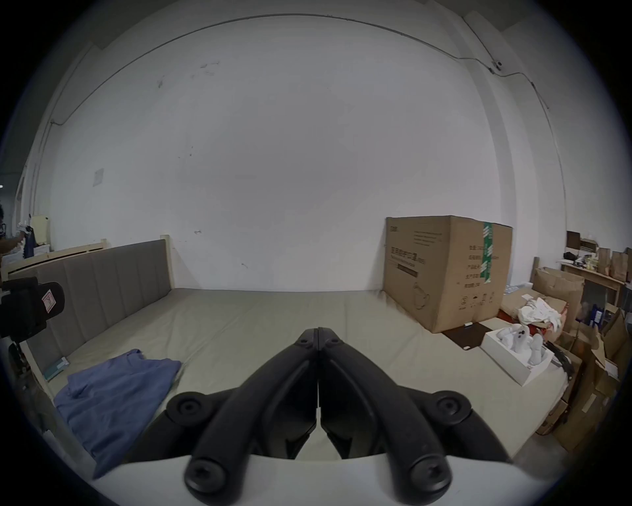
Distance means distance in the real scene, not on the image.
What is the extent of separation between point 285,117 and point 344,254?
39.19 inches

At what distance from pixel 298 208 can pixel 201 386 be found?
3.324 ft

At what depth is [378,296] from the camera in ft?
3.608

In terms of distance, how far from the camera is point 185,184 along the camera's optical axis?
1021 millimetres

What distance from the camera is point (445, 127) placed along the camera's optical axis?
1061 mm

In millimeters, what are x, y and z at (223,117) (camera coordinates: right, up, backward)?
(-638, 939, -967)

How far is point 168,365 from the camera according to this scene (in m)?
0.394

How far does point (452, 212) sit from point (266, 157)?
1.404m

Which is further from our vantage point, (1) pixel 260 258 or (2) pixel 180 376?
(1) pixel 260 258

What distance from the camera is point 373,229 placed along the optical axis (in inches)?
46.45

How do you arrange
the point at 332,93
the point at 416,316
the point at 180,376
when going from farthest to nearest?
the point at 332,93
the point at 416,316
the point at 180,376

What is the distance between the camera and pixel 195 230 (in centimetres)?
108.1

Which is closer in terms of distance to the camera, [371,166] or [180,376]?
[180,376]

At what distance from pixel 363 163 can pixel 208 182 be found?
1.019m

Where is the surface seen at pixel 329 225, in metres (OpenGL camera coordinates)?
(0.081, 0.176, -1.152)

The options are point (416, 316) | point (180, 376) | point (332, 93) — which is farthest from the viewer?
point (332, 93)

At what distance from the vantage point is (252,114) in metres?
0.985

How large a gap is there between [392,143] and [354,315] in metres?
1.135

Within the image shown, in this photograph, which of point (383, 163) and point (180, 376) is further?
point (383, 163)

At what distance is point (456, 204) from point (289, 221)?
1.280m

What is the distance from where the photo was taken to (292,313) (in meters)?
0.873

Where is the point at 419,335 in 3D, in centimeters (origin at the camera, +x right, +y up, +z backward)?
(42.8, -33.9, -64.9)

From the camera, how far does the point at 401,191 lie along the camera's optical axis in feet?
3.760
